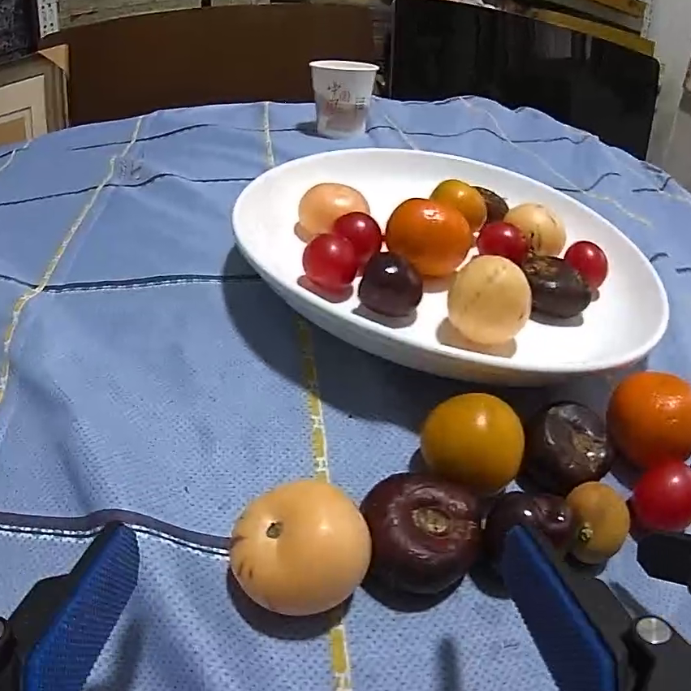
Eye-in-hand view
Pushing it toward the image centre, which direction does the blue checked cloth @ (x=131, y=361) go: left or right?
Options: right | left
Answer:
right
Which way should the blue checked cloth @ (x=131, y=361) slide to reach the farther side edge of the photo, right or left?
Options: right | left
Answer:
right
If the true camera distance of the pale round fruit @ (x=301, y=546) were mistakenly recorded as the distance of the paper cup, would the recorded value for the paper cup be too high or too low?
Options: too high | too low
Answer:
too low
